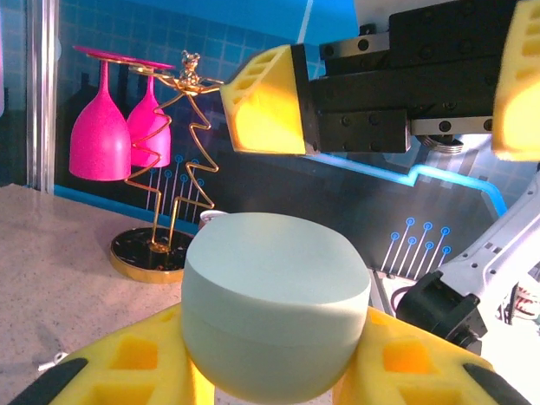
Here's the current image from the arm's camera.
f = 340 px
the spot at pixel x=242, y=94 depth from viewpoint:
146 mm
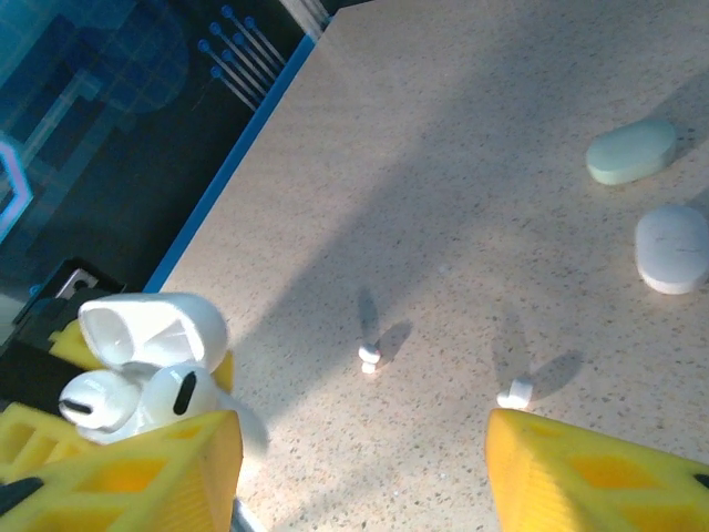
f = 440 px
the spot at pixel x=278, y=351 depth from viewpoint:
475 mm
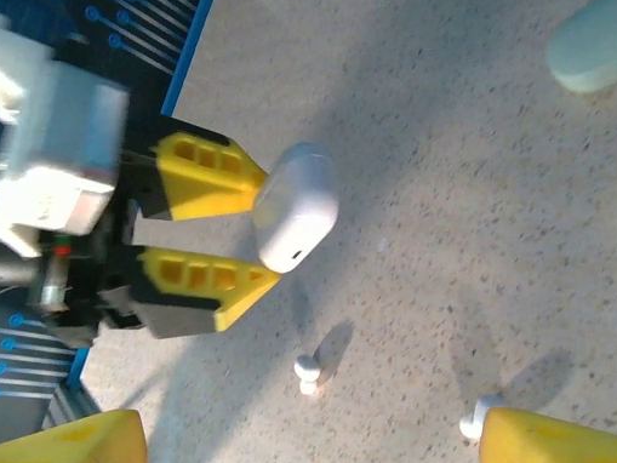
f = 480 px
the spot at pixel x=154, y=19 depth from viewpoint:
736 mm
